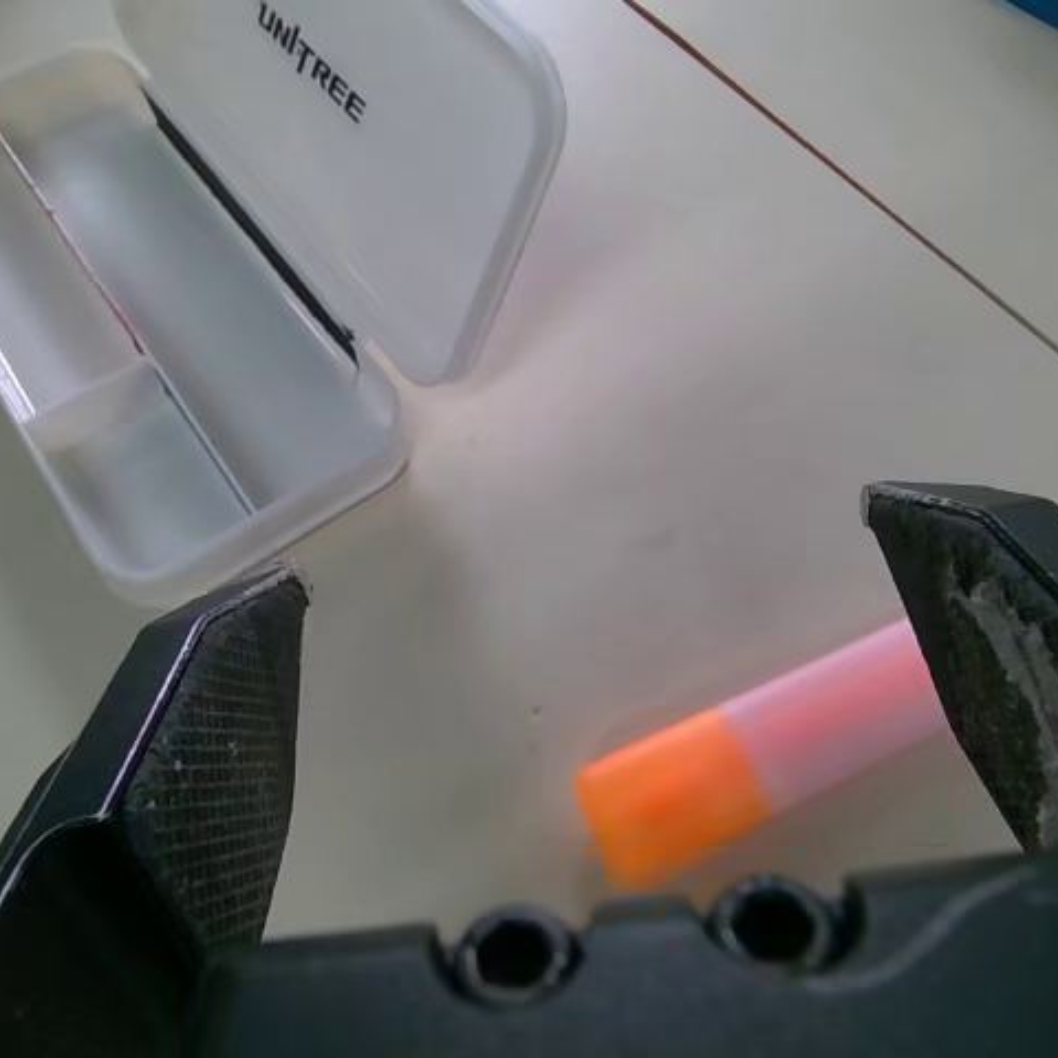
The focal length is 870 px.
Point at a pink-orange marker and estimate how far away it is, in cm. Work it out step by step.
Location: (664, 803)
Opposite edges: (736, 699), (786, 807)
Size in the image = √((786 - 736)² + (807 - 699)²) = 119 px
Actual size ≈ 2.5 cm
Distance = focal length · actual size / size in the image = 870 · 2.5 / 119 = 18.3 cm
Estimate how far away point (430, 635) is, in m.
0.21
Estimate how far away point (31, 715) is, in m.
0.20
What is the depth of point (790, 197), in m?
0.29
